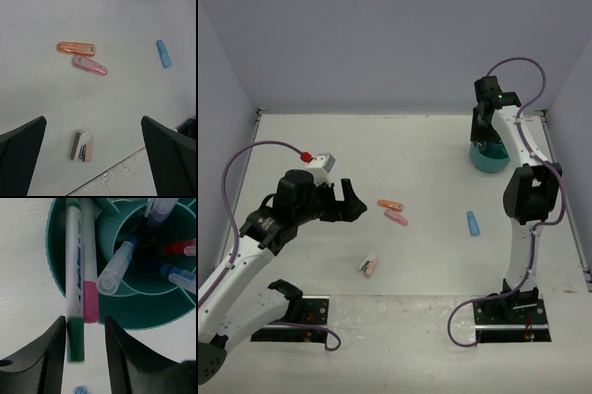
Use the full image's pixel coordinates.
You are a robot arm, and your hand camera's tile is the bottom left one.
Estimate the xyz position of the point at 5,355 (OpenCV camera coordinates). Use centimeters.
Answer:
(-12.6, 8.0, 29.5)

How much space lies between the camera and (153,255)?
17.5 cm

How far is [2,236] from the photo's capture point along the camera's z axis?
0.24 meters

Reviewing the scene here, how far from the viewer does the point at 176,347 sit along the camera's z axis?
331 millimetres

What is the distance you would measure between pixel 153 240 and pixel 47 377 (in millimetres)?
141

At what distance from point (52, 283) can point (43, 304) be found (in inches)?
1.21

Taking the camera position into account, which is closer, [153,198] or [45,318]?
[153,198]

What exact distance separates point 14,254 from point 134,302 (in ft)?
0.48

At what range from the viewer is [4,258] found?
0.24 meters

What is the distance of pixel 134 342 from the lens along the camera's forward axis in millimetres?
100

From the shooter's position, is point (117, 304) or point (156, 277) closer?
point (156, 277)

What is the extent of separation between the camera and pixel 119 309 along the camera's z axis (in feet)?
0.74

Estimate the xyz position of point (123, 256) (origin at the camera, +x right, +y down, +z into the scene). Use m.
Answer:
(0.015, -0.022, 0.124)

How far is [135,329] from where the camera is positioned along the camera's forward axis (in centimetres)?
19.5

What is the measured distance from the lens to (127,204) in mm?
151

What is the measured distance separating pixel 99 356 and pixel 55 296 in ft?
0.37
